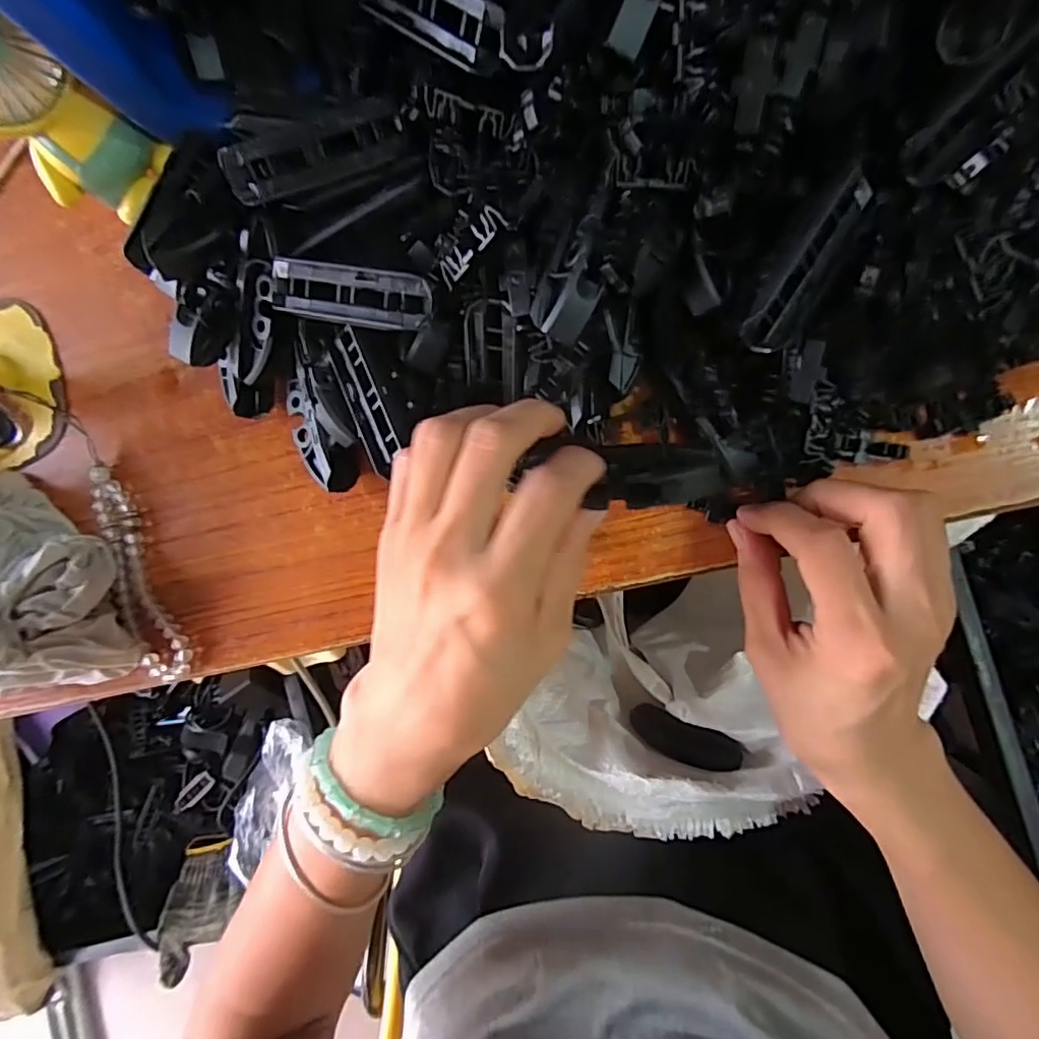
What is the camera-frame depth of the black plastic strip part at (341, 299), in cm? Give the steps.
Edges: (270, 284), (433, 305)
True size parallel to the image plane ≈ 6.6 cm
Apparent size = √((433 - 270)² + (305 - 284)²) = 164 px
Focal length ≈ 580 px
Distance = focal length × true size / apparent size = 580 × 6.6 / 164 = 23.3 cm
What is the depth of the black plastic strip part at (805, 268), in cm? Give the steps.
Edges: (860, 164), (748, 349)
True size parallel to the image plane ≈ 7.9 cm
Apparent size = √((860 - 748)² + (349 - 164)²) = 216 px
Distance = focal length × true size / apparent size = 580 × 7.9 / 216 = 21.2 cm
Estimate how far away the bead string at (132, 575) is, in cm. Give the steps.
Edges: (92, 466), (176, 683)
True size parallel to the image plane ≈ 11.9 cm
Apparent size = √((176 - 92)² + (683 - 466)²) = 233 px
Distance = focal length × true size / apparent size = 580 × 11.9 / 233 = 29.6 cm
